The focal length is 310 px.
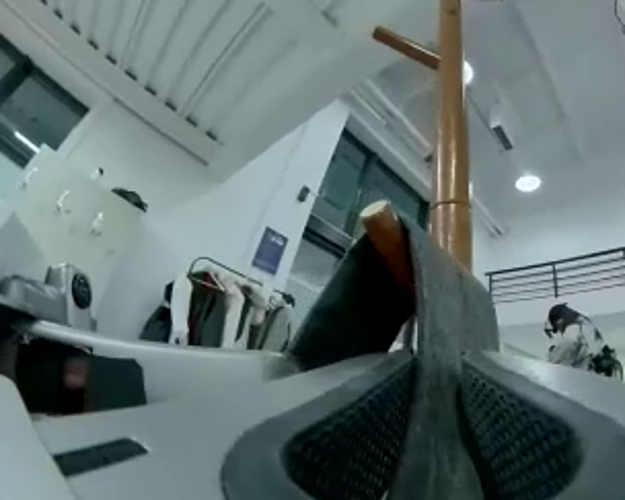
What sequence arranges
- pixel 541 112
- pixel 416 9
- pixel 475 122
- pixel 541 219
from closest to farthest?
1. pixel 416 9
2. pixel 541 112
3. pixel 475 122
4. pixel 541 219

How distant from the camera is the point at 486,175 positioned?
15.568 ft

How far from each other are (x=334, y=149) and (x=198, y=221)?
76.17 inches

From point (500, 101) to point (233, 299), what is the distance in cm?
402.7

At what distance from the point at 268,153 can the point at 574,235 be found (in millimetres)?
5261

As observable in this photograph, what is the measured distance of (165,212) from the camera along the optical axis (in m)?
2.862

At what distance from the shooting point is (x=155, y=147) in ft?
9.377

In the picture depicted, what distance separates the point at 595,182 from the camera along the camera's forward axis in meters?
3.760

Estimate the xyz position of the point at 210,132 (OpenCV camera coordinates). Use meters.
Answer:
(-1.029, -1.085, 2.991)

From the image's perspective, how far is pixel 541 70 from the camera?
2.675 m

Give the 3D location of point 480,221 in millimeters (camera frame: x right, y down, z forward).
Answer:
(3292, -508, 5544)

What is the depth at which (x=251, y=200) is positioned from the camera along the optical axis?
10.915ft

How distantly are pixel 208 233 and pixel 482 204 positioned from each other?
4867 mm

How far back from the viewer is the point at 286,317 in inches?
118.88

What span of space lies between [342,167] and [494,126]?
91.56 inches

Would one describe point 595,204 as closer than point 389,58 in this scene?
No

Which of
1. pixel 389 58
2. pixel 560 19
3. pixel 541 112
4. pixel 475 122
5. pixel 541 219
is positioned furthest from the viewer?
pixel 541 219

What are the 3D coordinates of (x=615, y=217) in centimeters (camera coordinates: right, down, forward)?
(502.5, -36.7, 356.4)

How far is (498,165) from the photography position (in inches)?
173.99

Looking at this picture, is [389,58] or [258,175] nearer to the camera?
[389,58]

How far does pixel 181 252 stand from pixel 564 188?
5.868 m

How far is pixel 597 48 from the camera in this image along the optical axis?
2.042 metres

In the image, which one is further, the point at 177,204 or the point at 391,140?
the point at 391,140
